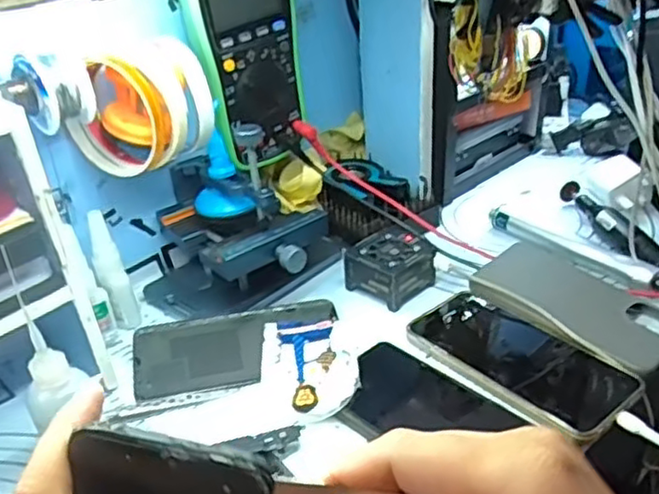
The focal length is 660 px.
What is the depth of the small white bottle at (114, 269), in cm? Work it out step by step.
Edge pixels: (87, 213), (133, 330)
True size parallel to the image plane ≈ 9.6 cm
Apparent size = √((133 − 87)² + (330 − 213)²) = 126 px
Distance = focal length × true size / apparent size = 660 × 9.6 / 126 = 50.3 cm
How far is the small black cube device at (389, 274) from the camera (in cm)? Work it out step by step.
Edge pixels: (343, 270), (435, 270)
True size parallel to the image plane ≈ 7.7 cm
Apparent size = 435 − 343 = 92 px
Distance = focal length × true size / apparent size = 660 × 7.7 / 92 = 55.2 cm
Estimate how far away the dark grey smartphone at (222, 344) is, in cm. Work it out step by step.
Edge pixels: (133, 351), (337, 318)
True size parallel to the image plane ≈ 15.7 cm
Apparent size = √((337 − 133)² + (351 − 318)²) = 207 px
Distance = focal length × true size / apparent size = 660 × 15.7 / 207 = 50.1 cm
